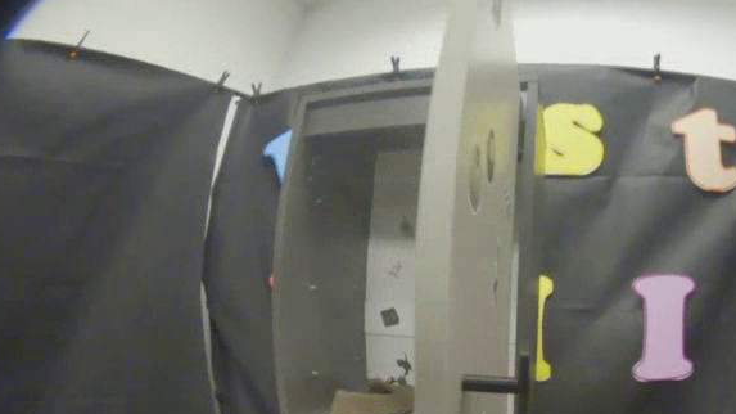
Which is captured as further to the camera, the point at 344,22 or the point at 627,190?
the point at 344,22

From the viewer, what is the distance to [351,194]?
844 mm

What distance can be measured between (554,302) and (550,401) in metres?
0.289

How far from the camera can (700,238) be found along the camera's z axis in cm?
75.1

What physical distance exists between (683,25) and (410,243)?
48.07 inches

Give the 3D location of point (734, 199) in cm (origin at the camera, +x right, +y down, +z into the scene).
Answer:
(87.3, -7.3, 72.9)

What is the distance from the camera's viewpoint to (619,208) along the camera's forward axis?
2.883 feet

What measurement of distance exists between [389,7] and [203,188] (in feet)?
3.559

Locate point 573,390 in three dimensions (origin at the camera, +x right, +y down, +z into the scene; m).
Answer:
(0.471, 0.500, 0.803)

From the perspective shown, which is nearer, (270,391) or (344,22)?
(270,391)

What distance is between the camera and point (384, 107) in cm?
64.6

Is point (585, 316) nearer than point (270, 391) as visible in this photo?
Yes

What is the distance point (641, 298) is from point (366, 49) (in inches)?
54.26

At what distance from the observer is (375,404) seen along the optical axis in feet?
2.100

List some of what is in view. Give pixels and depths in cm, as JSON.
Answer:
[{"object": "grey shoe cabinet", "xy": [325, 314], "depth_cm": 74.2}]

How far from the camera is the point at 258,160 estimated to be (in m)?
1.374

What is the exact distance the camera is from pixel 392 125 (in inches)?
25.04

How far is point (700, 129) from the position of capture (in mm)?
823
